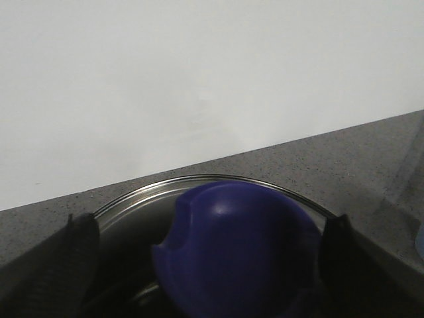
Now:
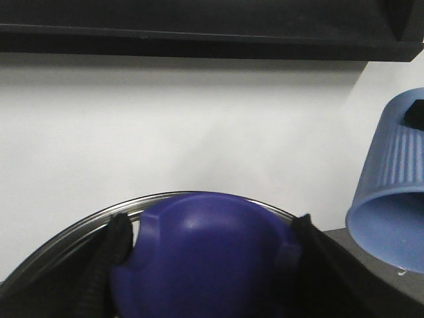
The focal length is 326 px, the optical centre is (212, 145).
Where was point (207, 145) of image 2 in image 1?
[95, 41]
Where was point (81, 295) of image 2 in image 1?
on the gripper
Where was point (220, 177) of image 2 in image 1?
[123, 88]
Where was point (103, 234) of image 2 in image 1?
on the gripper
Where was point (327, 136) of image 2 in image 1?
[260, 27]
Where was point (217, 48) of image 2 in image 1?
out of view
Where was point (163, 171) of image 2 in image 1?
[36, 82]
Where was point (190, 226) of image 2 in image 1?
moved
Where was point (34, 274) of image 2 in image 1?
on the gripper
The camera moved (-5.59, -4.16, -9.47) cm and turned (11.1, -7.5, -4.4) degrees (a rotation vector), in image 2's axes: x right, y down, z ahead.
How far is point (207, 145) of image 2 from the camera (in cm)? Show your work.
In image 1: (95, 41)
Lens distortion: small
Without the rotation = (95, 41) rotated by (-11.1, 7.5, 4.4) degrees = (150, 103)
Disparity in x = 150 - 207 = -57 px
Pixels from centre = 150 - 212 = -62 px
Depth = (focal length * move right - pixels from centre * move ahead) / disparity = (326 * (-5.59) - (-62) * (-9.47)) / (-57) = (-1822.34 - 587.14) / (-57) = -2409.48 / (-57) = 42.3 cm
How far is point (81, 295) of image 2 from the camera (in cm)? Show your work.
In image 1: it moves with the camera, so can't triangulate
Estimated depth: about 8.3 cm
